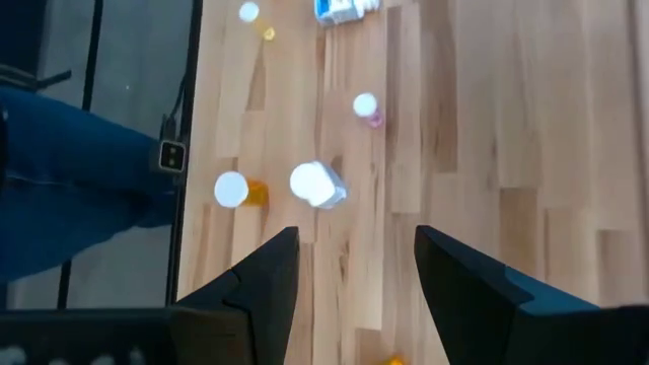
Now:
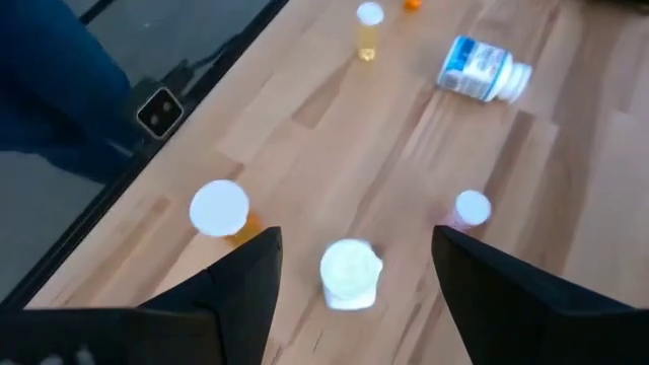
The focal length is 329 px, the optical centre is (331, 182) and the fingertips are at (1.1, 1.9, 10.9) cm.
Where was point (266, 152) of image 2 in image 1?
[244, 140]
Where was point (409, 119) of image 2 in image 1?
[318, 62]
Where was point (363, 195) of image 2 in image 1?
[313, 130]
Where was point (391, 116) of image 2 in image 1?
[306, 67]
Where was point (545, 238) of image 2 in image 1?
[438, 94]
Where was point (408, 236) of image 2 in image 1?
[352, 141]
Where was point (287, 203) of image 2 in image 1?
[273, 163]
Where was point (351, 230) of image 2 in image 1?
[317, 156]
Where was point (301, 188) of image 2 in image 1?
[275, 149]
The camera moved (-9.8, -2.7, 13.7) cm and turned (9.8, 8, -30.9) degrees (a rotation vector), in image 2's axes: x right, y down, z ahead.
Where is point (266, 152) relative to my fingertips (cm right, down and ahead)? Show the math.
Same point in image 1: (244, 140)
Lens distortion: small
With the camera's turn undone = (244, 140) rotated by (-9.8, -8, 30.9) degrees = (217, 141)
Parallax in x = 217 - 266 = -49 px
Pixels from centre = 217 - 331 = -114 px
Depth = (focal length * move right - pixels from centre * move ahead) / parallax = (329 * (-9.8) - (-114) * 13.7) / (-49) = (-3224.2 - (-1561.8)) / (-49) = -1662.4 / (-49) = 33.9 cm
Right of the camera = (x - centre x) * depth / focal length = (266 - 331) * 33.9 / 329 = -6.7 cm
Down from the camera = (y - centre y) * depth / focal length = (152 - 182) * 33.9 / 329 = -3.1 cm
Offset = (right, down, depth) - fingertips = (-6.7, -3.1, 33.9) - (1.1, 1.9, 10.9) = (-7.8, -5.0, 23.0) cm
If I closed now, would that point be between the fingertips? no
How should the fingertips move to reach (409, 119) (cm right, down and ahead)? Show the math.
Same point in image 1: (318, 62)
Lens distortion: small
With the camera's turn undone = (318, 62) rotated by (-9.8, -8, 30.9) degrees = (322, 118)
Parallax in x = 322 - 409 = -87 px
Pixels from centre = 322 - 331 = -9 px
Depth = (focal length * move right - pixels from centre * move ahead) / parallax = (329 * (-9.8) - (-9) * 13.7) / (-87) = (-3224.2 - (-123.3)) / (-87) = -3100.9 / (-87) = 35.6 cm
Right of the camera = (x - centre x) * depth / focal length = (409 - 331) * 35.6 / 329 = 8.4 cm
Down from the camera = (y - centre y) * depth / focal length = (119 - 182) * 35.6 / 329 = -6.8 cm
Offset = (right, down, depth) - fingertips = (8.4, -6.8, 35.6) - (1.1, 1.9, 10.9) = (7.3, -8.7, 24.7) cm
If I closed now, would that point be between the fingertips? no
